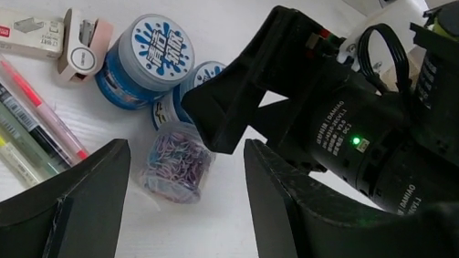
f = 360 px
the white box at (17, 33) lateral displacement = left 13.7 centimetres
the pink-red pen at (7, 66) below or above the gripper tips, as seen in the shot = above
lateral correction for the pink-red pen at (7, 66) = left
